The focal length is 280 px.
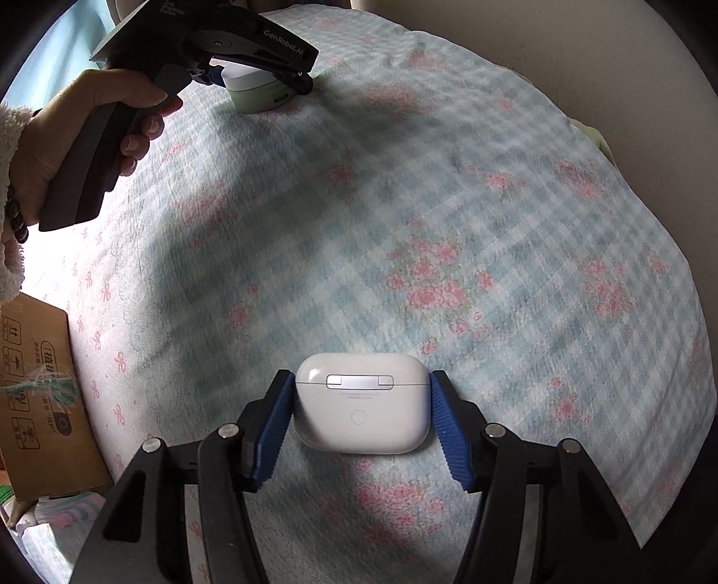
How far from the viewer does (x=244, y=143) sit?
164mm

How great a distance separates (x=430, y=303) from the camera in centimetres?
12.6

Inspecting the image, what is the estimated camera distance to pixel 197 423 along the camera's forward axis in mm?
117

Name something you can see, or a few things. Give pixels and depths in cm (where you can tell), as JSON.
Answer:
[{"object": "white earbud case", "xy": [361, 404], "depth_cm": 9.9}, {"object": "cardboard box", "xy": [36, 387]}]

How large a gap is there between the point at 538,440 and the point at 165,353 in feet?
0.670

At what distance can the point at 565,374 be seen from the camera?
0.109 m

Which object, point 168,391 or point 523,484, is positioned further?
point 168,391

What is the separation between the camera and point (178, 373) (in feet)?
0.409

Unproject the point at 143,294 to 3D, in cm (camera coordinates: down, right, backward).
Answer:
(-0.7, -13.9, -13.8)

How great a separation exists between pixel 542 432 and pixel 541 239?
105mm

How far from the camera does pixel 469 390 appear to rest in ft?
0.371

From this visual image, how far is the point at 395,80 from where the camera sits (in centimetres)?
17.4

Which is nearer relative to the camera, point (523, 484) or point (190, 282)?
point (523, 484)

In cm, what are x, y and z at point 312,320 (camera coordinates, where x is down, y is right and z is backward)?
(0.7, -2.2, -12.8)

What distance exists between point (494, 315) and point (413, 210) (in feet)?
0.226

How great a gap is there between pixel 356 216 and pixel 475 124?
0.403 feet

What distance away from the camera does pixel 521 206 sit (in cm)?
13.6

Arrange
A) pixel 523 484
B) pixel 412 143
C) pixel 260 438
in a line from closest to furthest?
pixel 523 484, pixel 260 438, pixel 412 143
